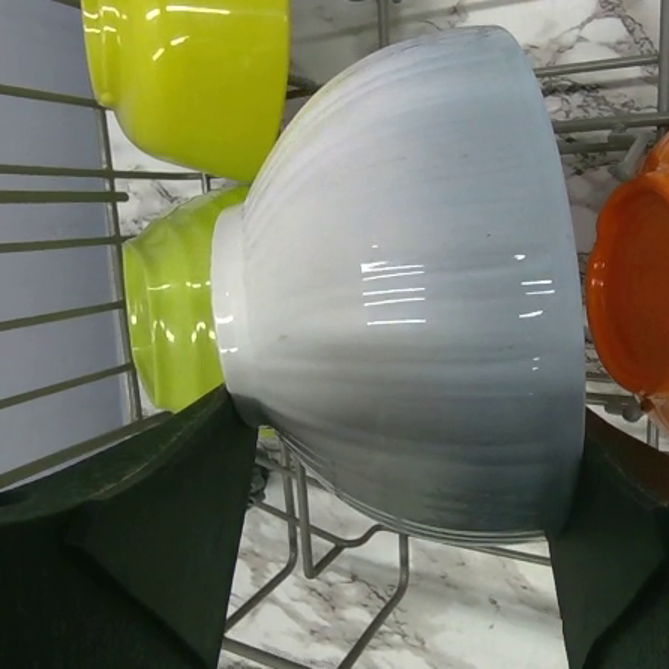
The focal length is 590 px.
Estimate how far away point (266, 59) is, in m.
0.19
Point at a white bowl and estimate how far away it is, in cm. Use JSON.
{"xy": [396, 287], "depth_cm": 10.6}
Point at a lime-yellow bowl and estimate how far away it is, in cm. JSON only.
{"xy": [186, 24], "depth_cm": 18.4}
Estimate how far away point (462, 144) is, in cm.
10.5
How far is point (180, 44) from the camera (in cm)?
18.6
